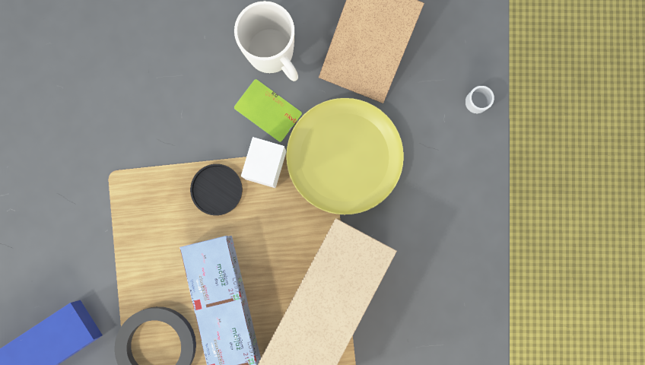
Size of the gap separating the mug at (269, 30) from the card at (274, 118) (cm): 1.3 cm
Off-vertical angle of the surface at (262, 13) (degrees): 3°
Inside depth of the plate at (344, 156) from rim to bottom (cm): 1.6 cm
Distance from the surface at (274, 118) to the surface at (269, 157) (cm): 9.2 cm
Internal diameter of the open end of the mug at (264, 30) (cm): 7.2 cm
